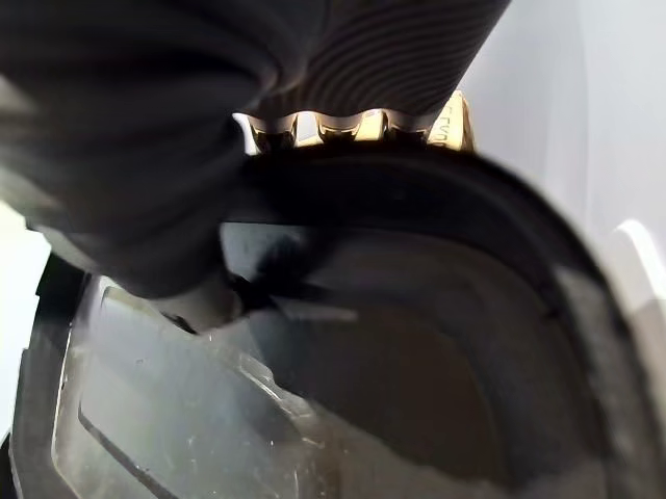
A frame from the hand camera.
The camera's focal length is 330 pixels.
The picture puts the spot at pixel column 193, row 234 at a depth of 76 mm.
From the lens, the spot at pixel column 471, row 202 is about 99 mm away.
The range from the camera to the spot at pixel column 591, row 408 is 81 mm.
Comparing how far the spot at pixel column 590, row 431 and the spot at pixel column 367, row 290 are from the camera, the nearer is the spot at pixel column 590, row 431.
The z-distance from the camera to the spot at pixel column 387, row 194 is 109 mm.
The distance of the spot at pixel column 193, row 234 from the spot at pixel column 590, row 431 is about 107 mm.
